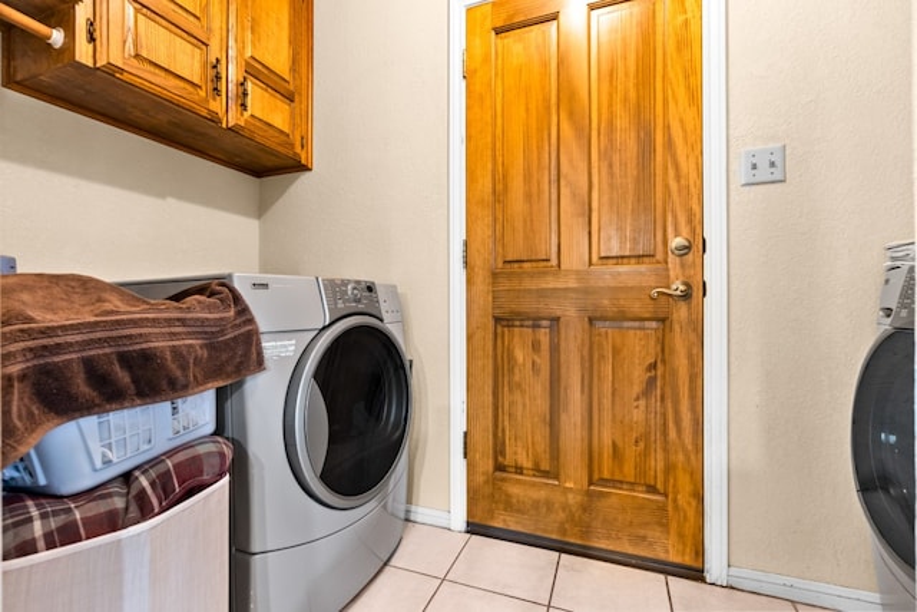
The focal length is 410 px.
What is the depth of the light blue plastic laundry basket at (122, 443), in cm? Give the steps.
Edges: (2, 486), (216, 400)
Physical size ~ 35.5 cm
Size in pixels = sqrt((216 - 2)**2 + (486 - 400)**2) = 231 px
Depth = focal length * physical size / size in pixels = 410 * 35.5 / 231 = 63.0 cm
